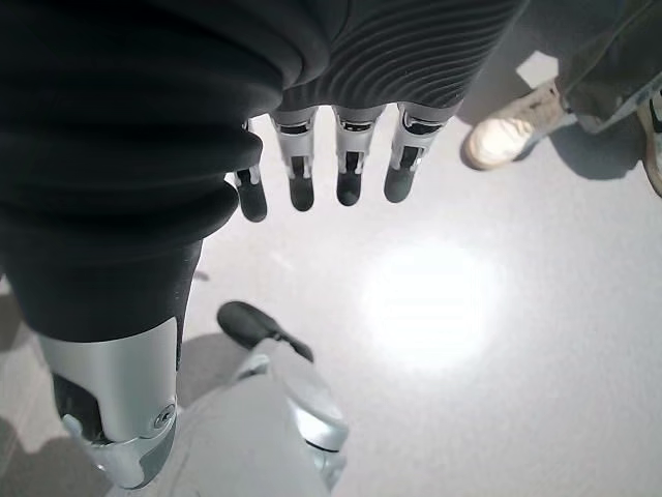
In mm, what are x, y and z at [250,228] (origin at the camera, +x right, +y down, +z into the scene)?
(-142, -46, 596)

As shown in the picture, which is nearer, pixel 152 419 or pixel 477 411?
pixel 152 419

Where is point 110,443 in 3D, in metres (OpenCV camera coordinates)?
(-0.043, 0.038, 0.063)

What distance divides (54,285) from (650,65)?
2.027ft

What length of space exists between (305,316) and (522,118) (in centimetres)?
52.3

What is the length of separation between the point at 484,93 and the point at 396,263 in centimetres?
39.9

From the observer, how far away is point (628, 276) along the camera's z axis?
1.949ft

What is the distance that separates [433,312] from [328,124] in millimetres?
413

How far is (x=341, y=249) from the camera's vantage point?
0.593 metres

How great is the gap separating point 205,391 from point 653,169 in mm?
951

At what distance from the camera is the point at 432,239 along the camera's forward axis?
1.961ft

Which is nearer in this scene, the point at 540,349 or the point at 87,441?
the point at 87,441

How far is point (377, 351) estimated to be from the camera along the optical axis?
1.860 feet

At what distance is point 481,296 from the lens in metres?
0.583

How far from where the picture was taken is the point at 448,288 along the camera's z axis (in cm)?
58.5

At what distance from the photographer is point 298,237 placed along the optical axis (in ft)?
1.952

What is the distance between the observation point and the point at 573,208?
61.2cm

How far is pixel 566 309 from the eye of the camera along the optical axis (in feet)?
1.912

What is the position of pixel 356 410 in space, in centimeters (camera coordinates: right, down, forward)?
(5.2, 27.3, 55.3)

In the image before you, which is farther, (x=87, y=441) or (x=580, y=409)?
(x=580, y=409)

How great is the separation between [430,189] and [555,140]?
0.278 meters
